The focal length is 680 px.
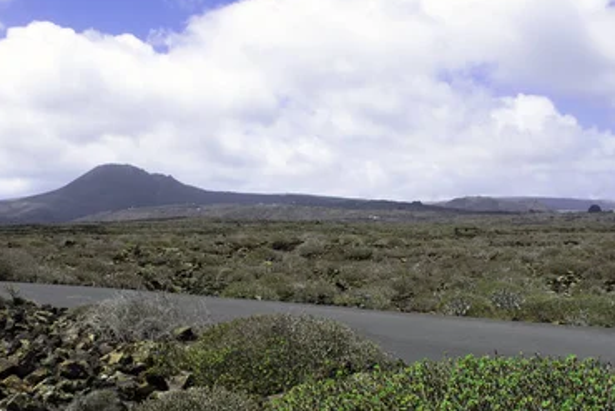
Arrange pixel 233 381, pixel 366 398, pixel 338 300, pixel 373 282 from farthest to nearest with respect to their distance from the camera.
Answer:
pixel 373 282 → pixel 338 300 → pixel 233 381 → pixel 366 398

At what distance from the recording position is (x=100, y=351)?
32.3 feet

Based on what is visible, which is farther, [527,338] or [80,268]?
[80,268]

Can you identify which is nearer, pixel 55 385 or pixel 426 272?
pixel 55 385

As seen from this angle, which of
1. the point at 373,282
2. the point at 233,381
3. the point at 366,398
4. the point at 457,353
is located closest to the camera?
the point at 366,398

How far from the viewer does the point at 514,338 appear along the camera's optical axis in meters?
11.3

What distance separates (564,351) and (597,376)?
6922 millimetres

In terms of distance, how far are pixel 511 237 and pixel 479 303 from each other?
2783cm

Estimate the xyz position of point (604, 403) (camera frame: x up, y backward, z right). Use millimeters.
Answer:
(-970, -3273, 1453)

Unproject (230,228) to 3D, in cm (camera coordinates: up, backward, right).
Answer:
(-223, -6339, -724)

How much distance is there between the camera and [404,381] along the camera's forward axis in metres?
3.79

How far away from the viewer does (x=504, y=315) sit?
49.8ft

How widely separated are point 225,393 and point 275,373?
102 cm

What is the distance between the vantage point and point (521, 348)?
10.1m

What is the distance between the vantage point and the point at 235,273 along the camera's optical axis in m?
23.0

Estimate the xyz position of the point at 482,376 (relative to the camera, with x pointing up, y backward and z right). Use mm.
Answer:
(-915, -3570, 935)

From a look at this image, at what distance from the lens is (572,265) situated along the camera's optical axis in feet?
78.3

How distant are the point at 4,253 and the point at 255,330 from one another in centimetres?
2087

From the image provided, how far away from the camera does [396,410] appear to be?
3.18m

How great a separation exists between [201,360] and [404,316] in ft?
24.2

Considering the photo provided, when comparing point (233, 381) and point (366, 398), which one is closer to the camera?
point (366, 398)

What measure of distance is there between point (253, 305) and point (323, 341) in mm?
8074

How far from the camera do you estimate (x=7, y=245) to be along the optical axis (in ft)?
109
